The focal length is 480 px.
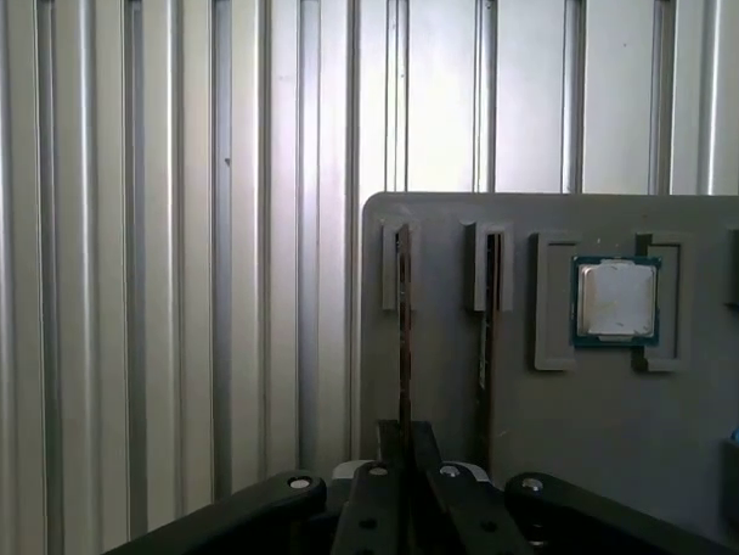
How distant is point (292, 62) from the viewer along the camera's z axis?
0.705ft

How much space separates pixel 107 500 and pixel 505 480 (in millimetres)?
183

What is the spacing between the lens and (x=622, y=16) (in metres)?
0.211

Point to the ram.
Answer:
[401,320]

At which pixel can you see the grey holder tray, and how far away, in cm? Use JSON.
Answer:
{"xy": [587, 452], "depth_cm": 20.8}

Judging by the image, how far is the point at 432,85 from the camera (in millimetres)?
213

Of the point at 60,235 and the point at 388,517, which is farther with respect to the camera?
the point at 60,235

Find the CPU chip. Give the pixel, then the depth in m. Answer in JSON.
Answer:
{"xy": [614, 300], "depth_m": 0.195}

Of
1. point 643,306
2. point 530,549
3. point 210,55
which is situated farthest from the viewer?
point 210,55

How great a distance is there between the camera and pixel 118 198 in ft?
0.712

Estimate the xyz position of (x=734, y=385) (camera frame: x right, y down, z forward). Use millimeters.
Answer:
(159, 47, 206)

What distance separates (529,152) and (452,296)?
0.237 feet

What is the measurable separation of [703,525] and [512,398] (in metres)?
0.102

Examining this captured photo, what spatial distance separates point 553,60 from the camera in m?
0.212

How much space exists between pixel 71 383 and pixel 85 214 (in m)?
0.078

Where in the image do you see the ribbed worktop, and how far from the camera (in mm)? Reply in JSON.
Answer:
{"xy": [163, 234], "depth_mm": 217}

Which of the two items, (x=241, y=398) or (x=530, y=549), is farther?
(x=241, y=398)

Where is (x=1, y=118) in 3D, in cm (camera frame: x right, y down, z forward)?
(-16.7, -7.2, 21.8)

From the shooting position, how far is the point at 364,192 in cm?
21.4

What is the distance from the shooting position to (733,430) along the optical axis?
0.678 feet

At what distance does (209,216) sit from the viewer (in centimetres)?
21.6
